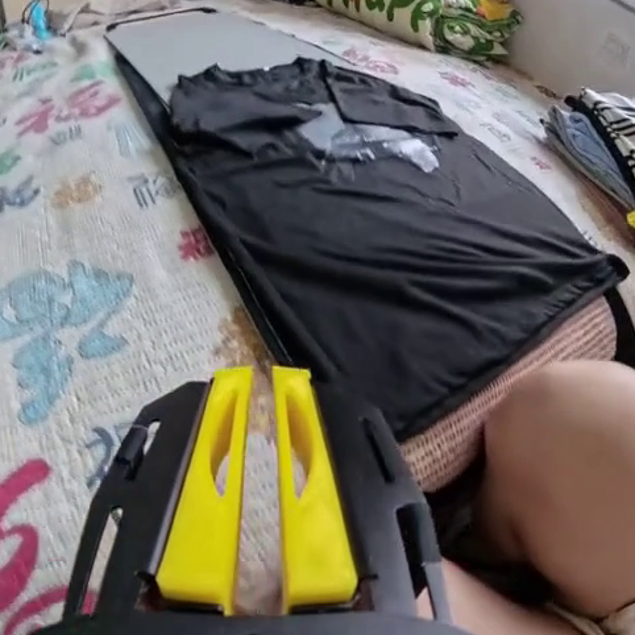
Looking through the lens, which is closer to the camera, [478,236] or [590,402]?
[590,402]

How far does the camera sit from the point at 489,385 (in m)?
0.36

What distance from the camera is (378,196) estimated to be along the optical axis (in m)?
0.49

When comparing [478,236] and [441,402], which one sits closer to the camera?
[441,402]

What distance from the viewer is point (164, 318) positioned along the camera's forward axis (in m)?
0.34

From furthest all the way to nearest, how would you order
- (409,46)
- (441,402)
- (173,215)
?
(409,46)
(173,215)
(441,402)

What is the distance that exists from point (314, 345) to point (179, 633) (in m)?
0.29

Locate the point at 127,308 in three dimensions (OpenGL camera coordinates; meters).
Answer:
(-0.191, 0.012, -0.343)

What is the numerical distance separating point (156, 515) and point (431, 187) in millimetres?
559

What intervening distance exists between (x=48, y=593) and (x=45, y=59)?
1.49 meters

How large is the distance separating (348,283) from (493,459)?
22.5cm

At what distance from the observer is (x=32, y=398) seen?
0.26 meters

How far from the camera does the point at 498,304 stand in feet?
1.36

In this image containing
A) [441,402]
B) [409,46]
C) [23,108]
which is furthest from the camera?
[409,46]

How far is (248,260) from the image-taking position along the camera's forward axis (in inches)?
14.98

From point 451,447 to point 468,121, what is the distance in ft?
2.54

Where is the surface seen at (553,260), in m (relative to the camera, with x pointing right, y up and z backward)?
(0.338, 0.088, -0.477)

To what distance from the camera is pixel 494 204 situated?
54.3cm

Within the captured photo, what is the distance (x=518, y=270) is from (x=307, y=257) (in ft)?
0.89

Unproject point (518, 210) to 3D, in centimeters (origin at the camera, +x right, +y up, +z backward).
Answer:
(32.6, 17.7, -55.2)

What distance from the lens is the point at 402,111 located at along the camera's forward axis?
687mm

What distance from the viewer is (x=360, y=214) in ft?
1.50

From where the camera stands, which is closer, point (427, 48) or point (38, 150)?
point (38, 150)
